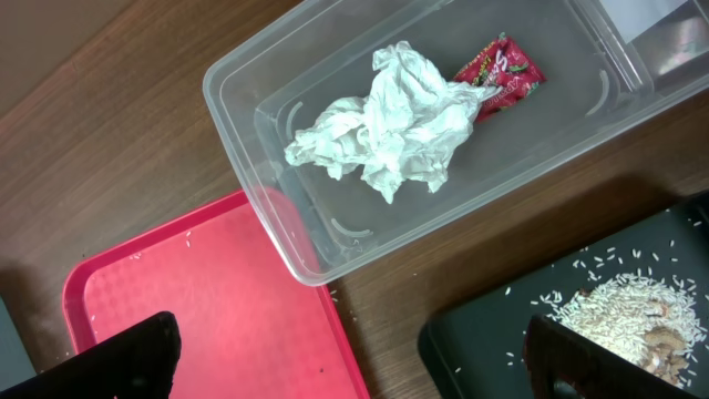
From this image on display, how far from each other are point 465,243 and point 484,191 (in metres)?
0.050

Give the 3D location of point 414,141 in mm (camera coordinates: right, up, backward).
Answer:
(54, 48, -304)

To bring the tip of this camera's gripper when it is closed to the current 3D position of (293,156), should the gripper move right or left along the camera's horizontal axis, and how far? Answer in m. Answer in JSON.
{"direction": "left", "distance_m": 0.053}

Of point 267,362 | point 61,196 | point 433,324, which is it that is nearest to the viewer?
point 433,324

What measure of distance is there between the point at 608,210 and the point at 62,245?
0.574m

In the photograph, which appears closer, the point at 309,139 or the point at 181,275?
the point at 309,139

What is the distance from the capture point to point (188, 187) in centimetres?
38.7

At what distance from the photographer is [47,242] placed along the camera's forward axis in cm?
42.2

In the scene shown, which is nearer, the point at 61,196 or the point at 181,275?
the point at 181,275

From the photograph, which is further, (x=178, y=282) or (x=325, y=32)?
(x=178, y=282)

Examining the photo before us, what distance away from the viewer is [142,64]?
1.319ft

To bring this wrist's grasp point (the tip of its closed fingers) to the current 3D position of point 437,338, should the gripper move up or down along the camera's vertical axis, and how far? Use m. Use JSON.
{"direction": "down", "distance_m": 0.094}

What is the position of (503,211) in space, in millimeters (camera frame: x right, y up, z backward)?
(138, -12, -325)

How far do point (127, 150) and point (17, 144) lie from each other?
0.519ft

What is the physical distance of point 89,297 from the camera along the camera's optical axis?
0.406 m

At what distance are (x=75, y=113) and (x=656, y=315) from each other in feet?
2.040

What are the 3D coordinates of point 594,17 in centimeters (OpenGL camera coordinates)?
(20.7, 15.4, -30.3)

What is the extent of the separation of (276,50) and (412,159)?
0.461 ft

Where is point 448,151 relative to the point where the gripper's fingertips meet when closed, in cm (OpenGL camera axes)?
(8.1, 7.4, -20.6)

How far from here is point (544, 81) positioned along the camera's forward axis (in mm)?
309

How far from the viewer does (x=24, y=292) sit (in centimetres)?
42.7

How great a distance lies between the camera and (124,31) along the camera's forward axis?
0.407 m

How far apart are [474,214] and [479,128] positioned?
0.079 meters

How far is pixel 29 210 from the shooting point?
0.428 m

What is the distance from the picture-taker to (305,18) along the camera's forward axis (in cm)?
26.5

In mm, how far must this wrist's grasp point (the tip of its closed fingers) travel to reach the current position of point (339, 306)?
267

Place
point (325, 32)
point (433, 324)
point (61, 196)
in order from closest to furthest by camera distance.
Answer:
point (325, 32) < point (433, 324) < point (61, 196)
